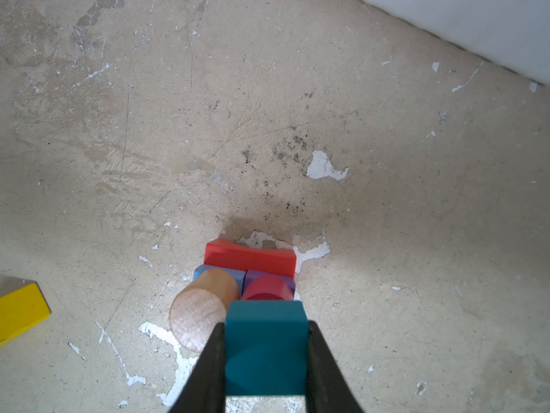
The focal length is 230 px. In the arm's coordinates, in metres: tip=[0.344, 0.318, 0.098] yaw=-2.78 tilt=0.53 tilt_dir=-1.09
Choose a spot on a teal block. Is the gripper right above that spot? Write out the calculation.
Teal block: pixel (266, 350)
Where the gripper would land: (258, 337)
Error right in the image ≈ 0.003 m
Error up in the image ≈ 0.000 m
Image right, in the arm's axes = (cos(yaw), sin(yaw)) = (cos(-2.78), sin(-2.78)) = (-0.935, -0.354)
Image up, in the arm's axes = (-sin(yaw), cos(yaw)) = (0.354, -0.935)
Move = error right × image right + error up × image up = 0.003 × (-0.935, -0.354) + 0.000 × (0.354, -0.935) = (-0.003, -0.001) m
New position = tip + move = (0.344, 0.318) + (-0.003, -0.001) = (0.341, 0.317) m
Length of the move = √((-0.003)² + (-0.001)²) = 0.003 m
Lined up (within 0.02 m)? 0.003 < 0.02, so yes
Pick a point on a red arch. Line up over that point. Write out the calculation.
Red arch: pixel (250, 257)
Where the gripper would land: (258, 337)
Error right in the image ≈ -0.009 m
Error up in the image ≈ 0.022 m
Image right, in the arm's axes = (cos(yaw), sin(yaw)) = (cos(-2.78), sin(-2.78)) = (-0.935, -0.354)
Image up, in the arm's axes = (-sin(yaw), cos(yaw)) = (0.354, -0.935)
Move = error right × image right + error up × image up = -0.009 × (-0.935, -0.354) + 0.022 × (0.354, -0.935) = (0.016, -0.017) m
New position = tip + move = (0.344, 0.318) + (0.016, -0.017) = (0.360, 0.301) m
Length of the move = √(0.016² + (-0.017)²) = 0.023 m
Lined up before the move (within 0.02 m)? 0.023 ≥ 0.02, so no
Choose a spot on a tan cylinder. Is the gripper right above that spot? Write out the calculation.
Tan cylinder: pixel (204, 307)
Where the gripper would land: (258, 337)
Error right in the image ≈ -0.026 m
Error up in the image ≈ 0.008 m
Image right, in the arm's axes = (cos(yaw), sin(yaw)) = (cos(-2.78), sin(-2.78)) = (-0.935, -0.354)
Image up, in the arm's axes = (-sin(yaw), cos(yaw)) = (0.354, -0.935)
Move = error right × image right + error up × image up = -0.026 × (-0.935, -0.354) + 0.008 × (0.354, -0.935) = (0.027, 0.002) m
New position = tip + move = (0.344, 0.318) + (0.027, 0.002) = (0.371, 0.320) m
Length of the move = √(0.027² + 0.002²) = 0.027 m
Lined up (within 0.02 m)? 0.027 ≥ 0.02, so no
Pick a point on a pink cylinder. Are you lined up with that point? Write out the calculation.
Pink cylinder: pixel (266, 287)
Where the gripper would land: (258, 337)
Error right in the image ≈ 0.002 m
Error up in the image ≈ 0.013 m
Image right, in the arm's axes = (cos(yaw), sin(yaw)) = (cos(-2.78), sin(-2.78)) = (-0.935, -0.354)
Image up, in the arm's axes = (-sin(yaw), cos(yaw)) = (0.354, -0.935)
Move = error right × image right + error up × image up = 0.002 × (-0.935, -0.354) + 0.013 × (0.354, -0.935) = (0.003, -0.013) m
New position = tip + move = (0.344, 0.318) + (0.003, -0.013) = (0.347, 0.305) m
Length of the move = √(0.003² + (-0.013)²) = 0.013 m
Lined up (within 0.02 m)? 0.013 < 0.02, so yes
